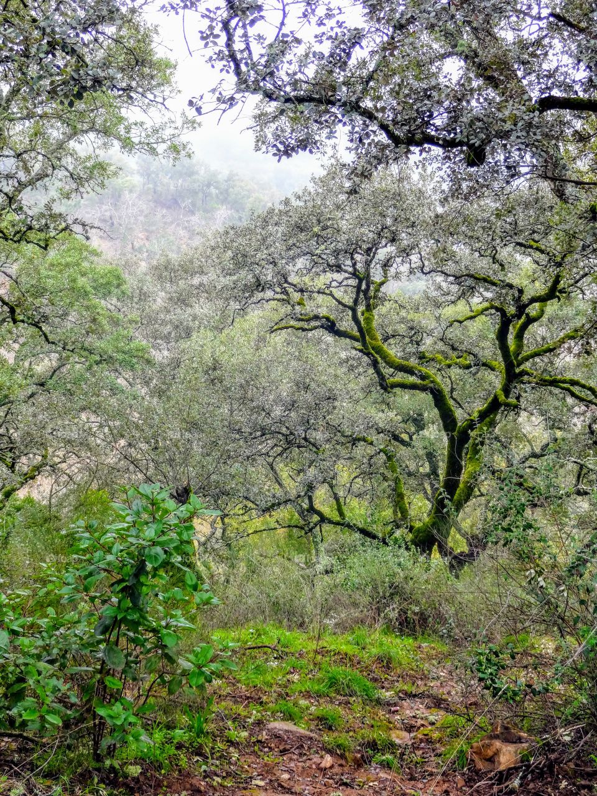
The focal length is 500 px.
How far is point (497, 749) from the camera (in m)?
3.033
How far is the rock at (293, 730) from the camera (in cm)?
389.5
